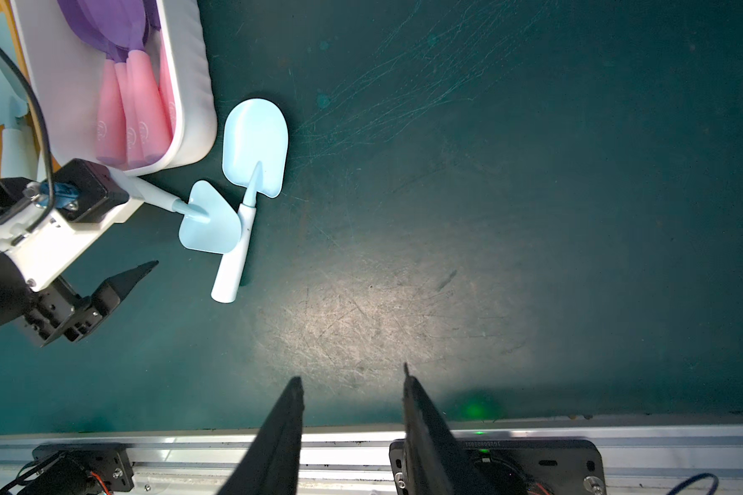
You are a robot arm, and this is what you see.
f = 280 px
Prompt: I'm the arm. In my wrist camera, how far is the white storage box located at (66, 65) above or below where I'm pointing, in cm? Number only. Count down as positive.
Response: -10.7

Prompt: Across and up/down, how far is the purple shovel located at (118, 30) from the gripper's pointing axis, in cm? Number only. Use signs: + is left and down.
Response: [22.9, -13.6]

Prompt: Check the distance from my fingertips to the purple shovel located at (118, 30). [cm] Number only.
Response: 38.1

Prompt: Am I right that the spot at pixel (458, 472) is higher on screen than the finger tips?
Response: no

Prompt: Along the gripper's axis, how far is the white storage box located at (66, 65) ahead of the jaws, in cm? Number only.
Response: 26.7

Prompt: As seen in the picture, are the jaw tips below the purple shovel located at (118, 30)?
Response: yes

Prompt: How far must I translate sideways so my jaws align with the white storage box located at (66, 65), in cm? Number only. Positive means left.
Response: 29.0

